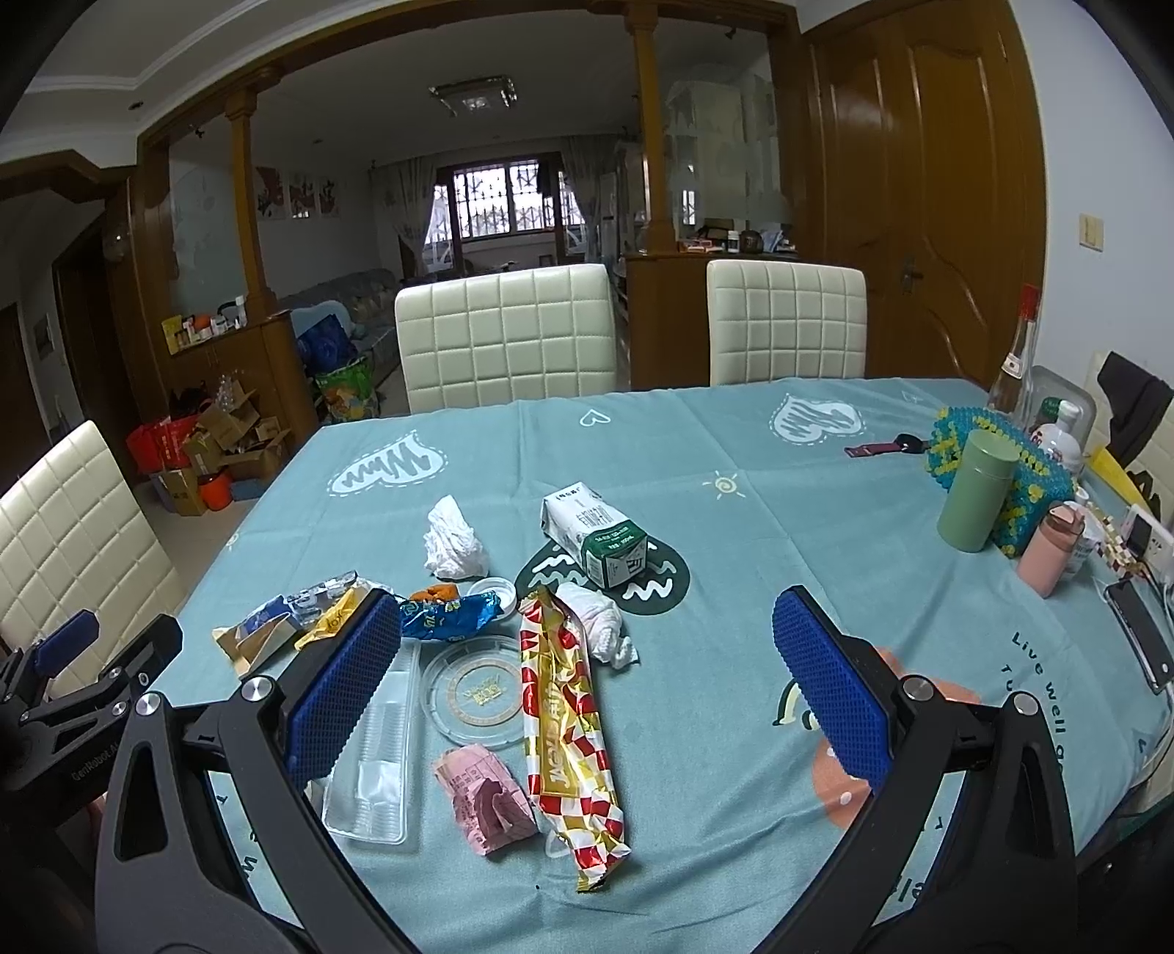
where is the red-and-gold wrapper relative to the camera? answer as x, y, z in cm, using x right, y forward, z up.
(-0.7, 21.0, -18.0)
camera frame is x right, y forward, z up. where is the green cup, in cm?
(37.8, 32.1, -3.6)
